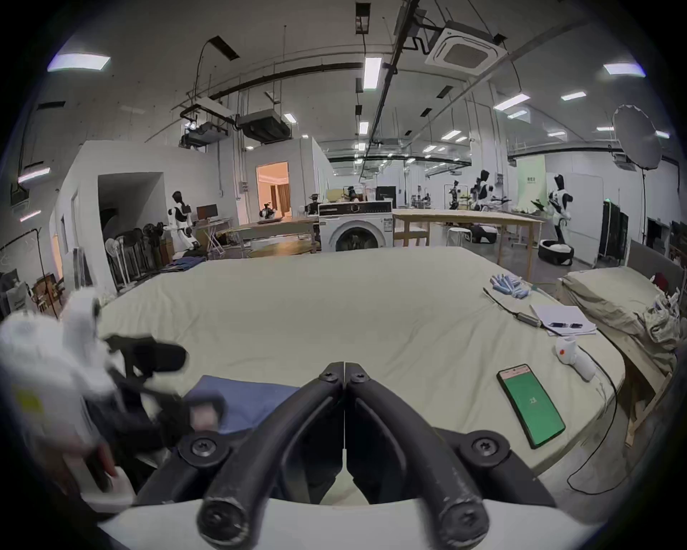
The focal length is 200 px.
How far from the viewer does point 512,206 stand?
11.342 feet

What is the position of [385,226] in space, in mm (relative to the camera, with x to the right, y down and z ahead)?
(334, -384, 1563)

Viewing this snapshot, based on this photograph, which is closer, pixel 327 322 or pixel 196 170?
pixel 327 322

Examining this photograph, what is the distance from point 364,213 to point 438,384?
140.8cm

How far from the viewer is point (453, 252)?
1.027 metres

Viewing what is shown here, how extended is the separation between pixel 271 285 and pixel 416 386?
0.615 meters

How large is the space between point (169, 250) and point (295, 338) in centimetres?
523.5

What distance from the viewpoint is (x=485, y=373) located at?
27.6cm

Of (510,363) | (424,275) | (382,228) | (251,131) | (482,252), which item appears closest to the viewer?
(510,363)

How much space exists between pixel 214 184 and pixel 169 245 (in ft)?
8.445

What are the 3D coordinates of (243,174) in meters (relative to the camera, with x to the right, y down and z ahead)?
(-3.263, -3.271, 5.579)

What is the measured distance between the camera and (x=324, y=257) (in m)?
1.095

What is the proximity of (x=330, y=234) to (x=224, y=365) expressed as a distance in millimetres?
1370

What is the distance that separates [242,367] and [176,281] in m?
0.869

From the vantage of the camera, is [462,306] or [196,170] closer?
[462,306]

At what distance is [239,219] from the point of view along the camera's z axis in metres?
5.666

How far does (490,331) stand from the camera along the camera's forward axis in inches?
14.90

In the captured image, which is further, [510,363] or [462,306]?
[462,306]

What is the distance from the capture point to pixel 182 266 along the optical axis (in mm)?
1025

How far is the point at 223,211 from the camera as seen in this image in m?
5.476

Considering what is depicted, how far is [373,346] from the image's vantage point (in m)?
0.394

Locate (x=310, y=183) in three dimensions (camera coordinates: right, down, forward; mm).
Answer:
(-1050, -2897, 5989)

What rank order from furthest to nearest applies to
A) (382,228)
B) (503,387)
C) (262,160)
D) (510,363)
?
(262,160)
(382,228)
(510,363)
(503,387)
